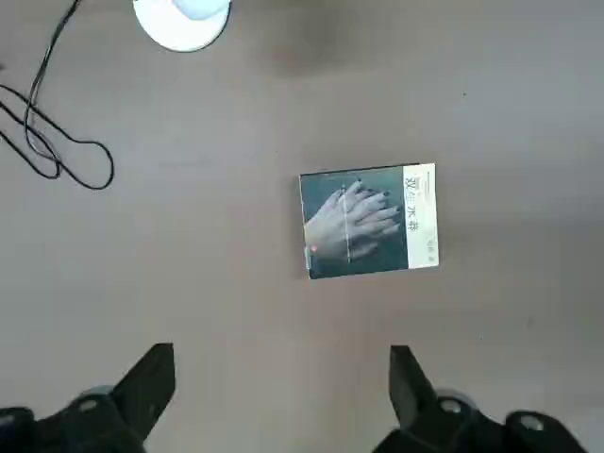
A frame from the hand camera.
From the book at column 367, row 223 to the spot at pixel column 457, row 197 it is 0.153m.
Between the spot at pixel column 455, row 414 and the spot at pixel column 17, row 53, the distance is 0.738m.
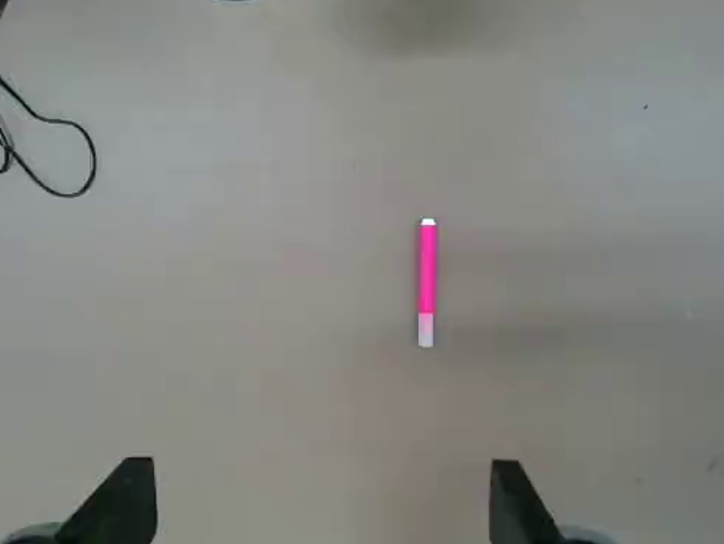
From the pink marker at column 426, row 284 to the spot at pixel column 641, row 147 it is 0.259m.
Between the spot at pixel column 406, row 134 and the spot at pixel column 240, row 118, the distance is 0.168m.
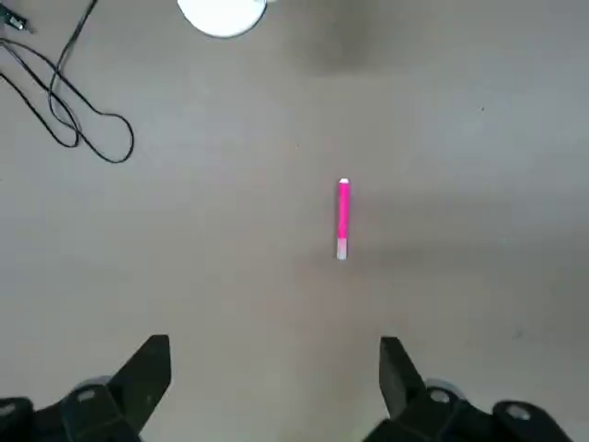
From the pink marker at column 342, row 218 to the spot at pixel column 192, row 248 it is 0.255m.
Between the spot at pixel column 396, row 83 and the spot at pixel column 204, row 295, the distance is 0.469m.
